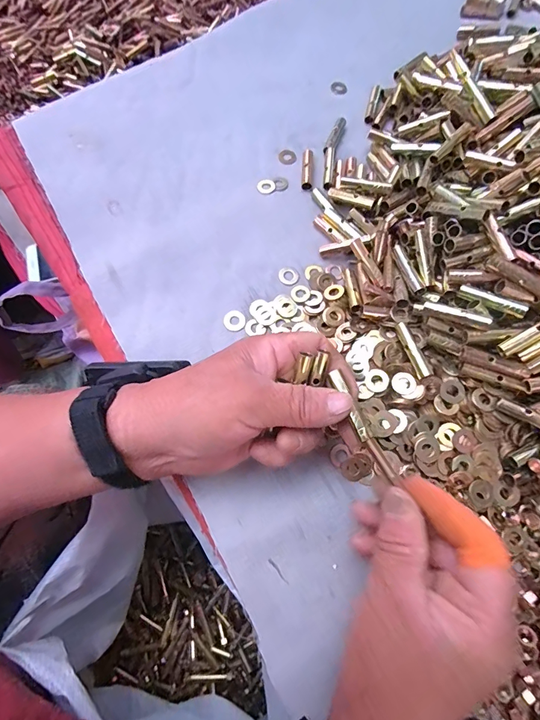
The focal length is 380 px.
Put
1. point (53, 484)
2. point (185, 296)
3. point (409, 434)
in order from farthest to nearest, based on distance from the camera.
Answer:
point (185, 296), point (409, 434), point (53, 484)

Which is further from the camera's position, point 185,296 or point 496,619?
point 185,296

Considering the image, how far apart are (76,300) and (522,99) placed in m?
0.394

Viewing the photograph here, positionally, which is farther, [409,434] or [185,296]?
[185,296]

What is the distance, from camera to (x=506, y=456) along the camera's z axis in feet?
0.853

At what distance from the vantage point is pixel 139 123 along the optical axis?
0.363 meters

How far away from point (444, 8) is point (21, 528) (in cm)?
71.8

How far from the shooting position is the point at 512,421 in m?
0.258

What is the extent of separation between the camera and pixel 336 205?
348 millimetres

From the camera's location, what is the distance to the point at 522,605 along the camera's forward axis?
0.244 meters

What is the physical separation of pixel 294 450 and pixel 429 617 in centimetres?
9.9

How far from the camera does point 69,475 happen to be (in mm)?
225

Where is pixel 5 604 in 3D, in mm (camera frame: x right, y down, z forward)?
(-210, 194, 304)

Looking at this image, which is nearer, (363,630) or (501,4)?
(363,630)

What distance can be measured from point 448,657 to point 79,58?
86.3cm

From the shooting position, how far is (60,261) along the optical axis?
0.328m

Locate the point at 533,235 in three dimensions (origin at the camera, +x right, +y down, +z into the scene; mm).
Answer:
(177, -84, 260)

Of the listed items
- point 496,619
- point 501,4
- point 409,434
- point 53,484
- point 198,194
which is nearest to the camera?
point 496,619

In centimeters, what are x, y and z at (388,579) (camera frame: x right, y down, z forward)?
(5.7, 10.6, 18.6)

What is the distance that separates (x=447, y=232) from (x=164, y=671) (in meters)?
0.578

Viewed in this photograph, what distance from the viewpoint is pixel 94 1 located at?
26.33 inches

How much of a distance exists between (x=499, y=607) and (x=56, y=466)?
0.235 metres

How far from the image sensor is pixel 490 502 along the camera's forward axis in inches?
10.08
